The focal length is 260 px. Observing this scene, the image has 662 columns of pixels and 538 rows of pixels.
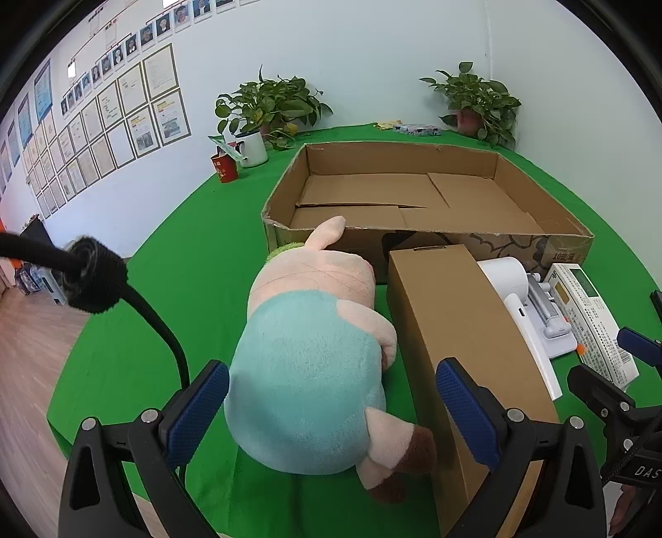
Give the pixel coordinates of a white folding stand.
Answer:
(550, 319)

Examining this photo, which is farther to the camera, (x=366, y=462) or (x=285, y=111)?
(x=285, y=111)

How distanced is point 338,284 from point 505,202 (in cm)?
44.3

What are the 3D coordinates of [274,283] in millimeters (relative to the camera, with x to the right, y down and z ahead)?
(-37, -2, 167)

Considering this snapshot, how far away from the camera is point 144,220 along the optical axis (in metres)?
1.498

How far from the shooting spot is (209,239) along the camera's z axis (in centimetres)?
40.3

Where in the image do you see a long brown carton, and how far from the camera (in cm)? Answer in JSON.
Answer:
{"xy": [459, 331], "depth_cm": 15.7}

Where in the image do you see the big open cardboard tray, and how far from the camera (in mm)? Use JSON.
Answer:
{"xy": [414, 195], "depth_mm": 424}

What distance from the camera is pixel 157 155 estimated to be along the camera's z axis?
3.831ft

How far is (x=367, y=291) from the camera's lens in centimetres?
17.1

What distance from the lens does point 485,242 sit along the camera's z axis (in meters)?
0.221

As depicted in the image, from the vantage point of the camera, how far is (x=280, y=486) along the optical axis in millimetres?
141

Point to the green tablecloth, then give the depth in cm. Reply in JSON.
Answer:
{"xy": [178, 265], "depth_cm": 36.1}

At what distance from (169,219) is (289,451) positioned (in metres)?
0.612

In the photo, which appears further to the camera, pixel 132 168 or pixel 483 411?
pixel 132 168

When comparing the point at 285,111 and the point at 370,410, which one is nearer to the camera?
the point at 370,410

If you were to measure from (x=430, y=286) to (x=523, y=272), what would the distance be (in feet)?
0.365

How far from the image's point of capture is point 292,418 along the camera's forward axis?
3.99 inches

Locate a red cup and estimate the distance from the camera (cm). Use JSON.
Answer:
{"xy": [226, 168], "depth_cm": 59.6}

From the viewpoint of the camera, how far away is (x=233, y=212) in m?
0.466

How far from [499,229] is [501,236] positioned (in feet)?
0.497

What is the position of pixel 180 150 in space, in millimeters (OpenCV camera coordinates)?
(-896, -812, 1165)

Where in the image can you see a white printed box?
(592,315)
